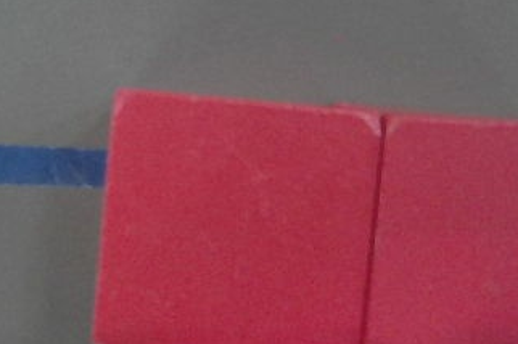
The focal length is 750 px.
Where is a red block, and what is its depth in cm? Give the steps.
Pixel: (238, 227)
Endpoints: (103, 219), (369, 242)
Span in the image = √((369 − 103)² + (242 − 219)²) = 267 px
Actual span ≈ 5.1 cm
Depth = focal length × actual span / span in the image = 750 × 5.1 / 267 = 14.3 cm
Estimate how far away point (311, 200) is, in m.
0.141
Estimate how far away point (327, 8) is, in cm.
18.9
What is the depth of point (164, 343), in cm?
14.2
